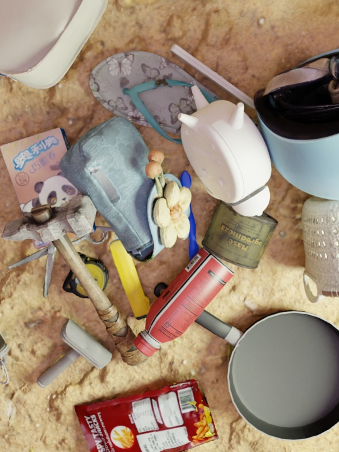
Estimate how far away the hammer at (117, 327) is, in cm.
81.6
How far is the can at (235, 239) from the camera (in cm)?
82.8
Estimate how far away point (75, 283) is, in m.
0.84
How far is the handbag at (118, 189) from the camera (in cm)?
77.6
